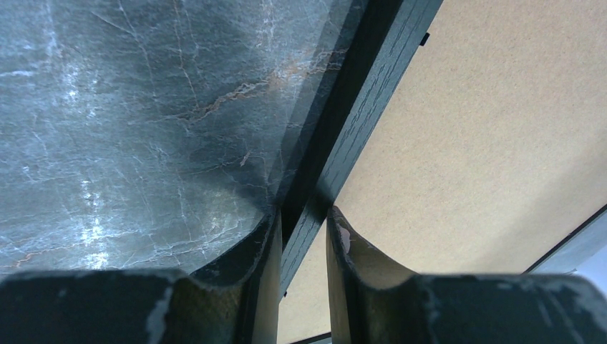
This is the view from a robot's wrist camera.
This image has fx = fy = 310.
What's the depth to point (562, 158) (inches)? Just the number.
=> 8.8
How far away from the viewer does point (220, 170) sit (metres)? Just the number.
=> 0.121
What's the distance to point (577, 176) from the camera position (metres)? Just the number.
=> 0.260
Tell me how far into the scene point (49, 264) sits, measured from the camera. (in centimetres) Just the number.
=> 11.7
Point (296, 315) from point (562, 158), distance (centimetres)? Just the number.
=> 22.5
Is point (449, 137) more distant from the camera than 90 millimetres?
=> yes
